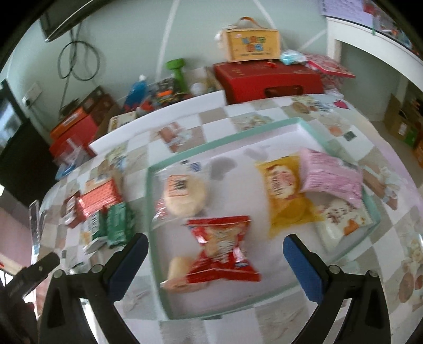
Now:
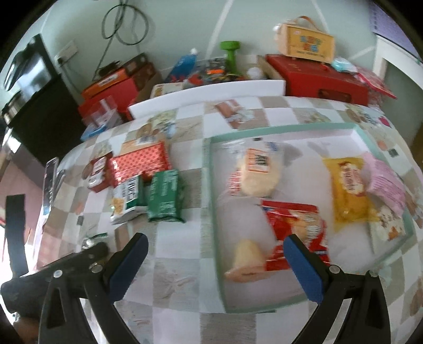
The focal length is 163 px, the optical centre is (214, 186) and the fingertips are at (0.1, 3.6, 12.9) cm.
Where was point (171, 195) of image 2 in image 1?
[121, 224]
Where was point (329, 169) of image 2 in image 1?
[262, 174]
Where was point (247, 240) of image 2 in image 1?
[178, 257]
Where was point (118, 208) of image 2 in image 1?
[86, 240]
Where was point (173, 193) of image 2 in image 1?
[122, 223]
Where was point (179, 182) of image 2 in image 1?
[128, 212]
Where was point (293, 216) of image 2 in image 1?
[207, 233]
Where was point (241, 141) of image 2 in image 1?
[171, 166]
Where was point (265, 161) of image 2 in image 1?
[184, 184]
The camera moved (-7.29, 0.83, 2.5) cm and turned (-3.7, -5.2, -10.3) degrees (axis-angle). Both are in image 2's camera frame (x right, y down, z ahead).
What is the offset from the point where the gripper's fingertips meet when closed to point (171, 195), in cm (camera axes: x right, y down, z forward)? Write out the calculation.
In image 1: (121, 224)
Lens distortion: too large to triangulate
Depth ≈ 20.5 cm
Right of the camera = (x - centre x) × depth / focal length = (171 - 214) × 20.5 / 163 = -5.4 cm
Down from the camera = (y - centre y) × depth / focal length = (195 - 186) × 20.5 / 163 = 1.1 cm
Offset = (right, down, depth) - fingertips = (-5.4, 1.1, 20.5) - (0.1, 3.6, 12.9) = (-5.5, -2.5, 7.6) cm
Would closing now pinch that exact spot? no
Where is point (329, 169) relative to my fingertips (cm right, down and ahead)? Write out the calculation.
In image 1: (262, 174)
Lens distortion: too large to triangulate
Depth ≈ 18.6 cm
Right of the camera ≈ 16.2 cm
Down from the camera ≈ -2.5 cm
Offset = (right, down, depth) - fingertips = (16.2, -2.5, 18.6) - (0.1, 3.6, 12.9) = (16.1, -6.1, 5.7) cm
Would closing now pinch that exact spot? no
